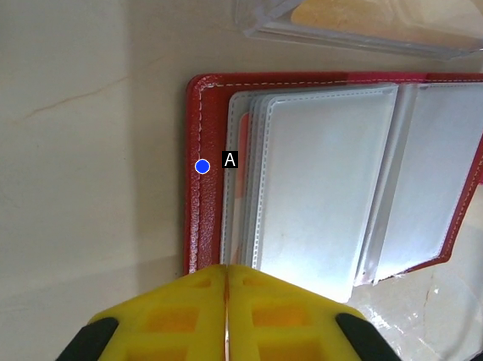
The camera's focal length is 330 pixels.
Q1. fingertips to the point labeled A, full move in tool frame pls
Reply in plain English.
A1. Relative to the gripper's fingertips, the point labeled A is positioned 0.7cm to the left, 2.8cm up and 1.6cm forward.

